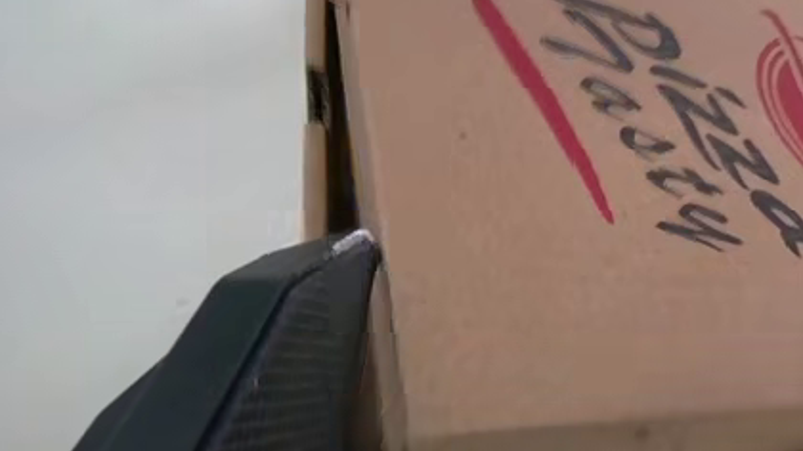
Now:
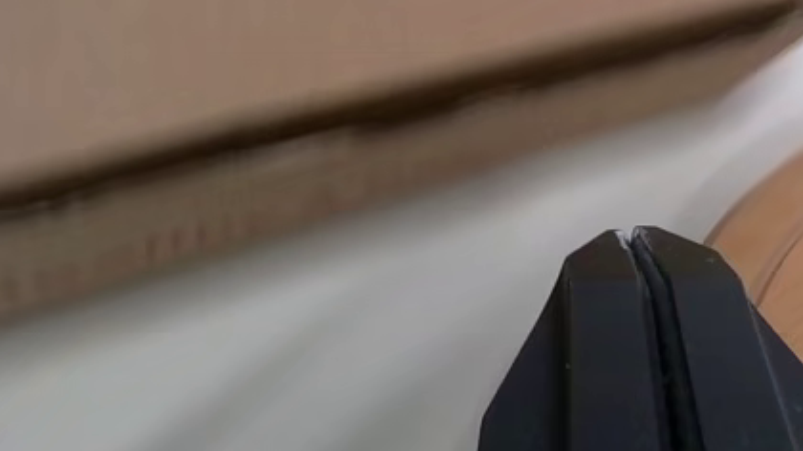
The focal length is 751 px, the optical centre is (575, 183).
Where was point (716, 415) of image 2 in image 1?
on the gripper
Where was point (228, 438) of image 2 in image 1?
out of view
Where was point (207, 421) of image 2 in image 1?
out of view
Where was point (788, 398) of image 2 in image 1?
on the gripper
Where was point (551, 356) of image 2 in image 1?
on the gripper
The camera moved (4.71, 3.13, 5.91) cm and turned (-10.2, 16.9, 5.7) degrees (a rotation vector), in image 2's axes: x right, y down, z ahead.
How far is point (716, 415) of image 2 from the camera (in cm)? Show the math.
Match in image 1: it moves with the camera, so can't triangulate
Estimated depth ≈ 6.2 cm
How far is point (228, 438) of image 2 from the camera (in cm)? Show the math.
Match in image 1: out of view, so can't triangulate
Estimated depth ≈ 12.5 cm
